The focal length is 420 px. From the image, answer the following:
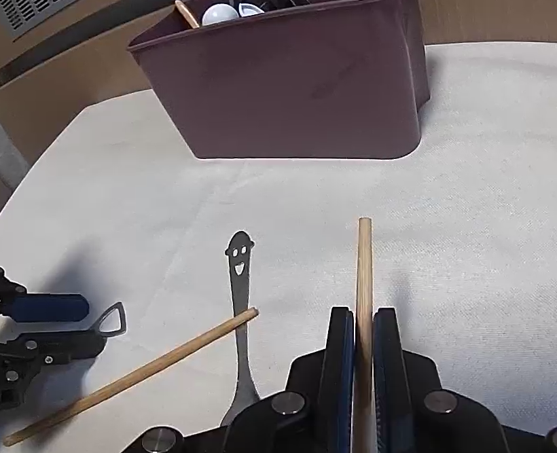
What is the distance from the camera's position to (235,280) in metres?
0.23

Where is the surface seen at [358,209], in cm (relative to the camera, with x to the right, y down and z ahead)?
(4.4, -0.9, 23.0)

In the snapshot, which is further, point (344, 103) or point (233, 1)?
point (233, 1)

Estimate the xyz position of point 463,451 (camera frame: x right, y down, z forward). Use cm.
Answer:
(3.0, 4.0, 6.0)

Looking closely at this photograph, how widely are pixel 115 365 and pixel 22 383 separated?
60mm

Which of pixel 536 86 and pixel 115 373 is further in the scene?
pixel 536 86

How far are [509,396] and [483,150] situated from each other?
0.15 meters

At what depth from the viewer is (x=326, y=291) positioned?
203 mm

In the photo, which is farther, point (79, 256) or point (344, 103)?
point (79, 256)

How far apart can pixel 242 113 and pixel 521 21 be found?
0.24m

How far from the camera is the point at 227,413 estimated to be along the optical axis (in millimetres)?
180

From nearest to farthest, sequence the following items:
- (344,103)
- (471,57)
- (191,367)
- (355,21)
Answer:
(355,21) → (191,367) → (344,103) → (471,57)

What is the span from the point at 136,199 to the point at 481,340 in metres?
0.27

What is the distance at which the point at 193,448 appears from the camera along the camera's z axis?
0.07 m

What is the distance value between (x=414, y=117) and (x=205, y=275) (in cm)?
15.4

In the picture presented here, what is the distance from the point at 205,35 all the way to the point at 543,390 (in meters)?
0.25

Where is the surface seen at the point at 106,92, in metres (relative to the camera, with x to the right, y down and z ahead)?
(-0.235, -0.172, 0.506)

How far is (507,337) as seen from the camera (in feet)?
0.49

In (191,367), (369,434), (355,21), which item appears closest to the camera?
(369,434)

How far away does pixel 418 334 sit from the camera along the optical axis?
17.0 cm

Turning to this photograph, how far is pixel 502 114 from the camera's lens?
235mm

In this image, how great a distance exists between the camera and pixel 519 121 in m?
0.23

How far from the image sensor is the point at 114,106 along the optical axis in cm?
48.1
